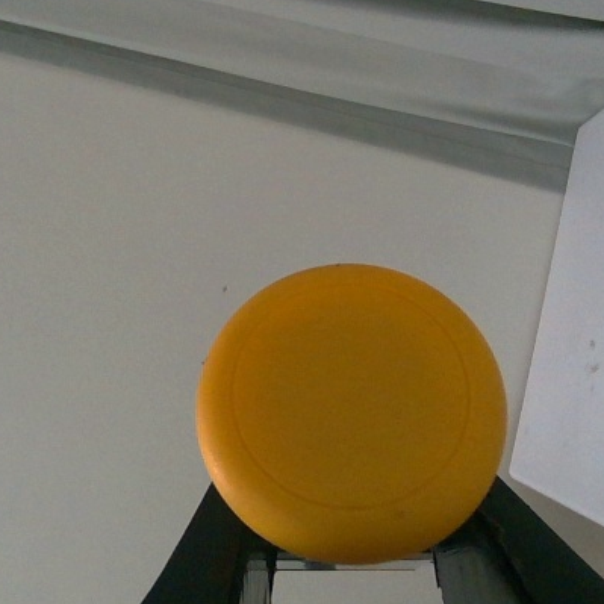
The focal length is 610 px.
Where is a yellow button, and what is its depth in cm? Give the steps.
Location: (351, 401)
Edges: (197, 414), (504, 414)
Size in pixels = 504 - 197 = 307 px
True size: about 3.5 cm
Distance from the camera = focal length * true size / size in pixels = 610 * 3.5 / 307 = 7.0 cm
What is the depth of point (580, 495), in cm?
61.7
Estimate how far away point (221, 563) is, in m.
0.066
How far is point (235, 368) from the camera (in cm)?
6.9
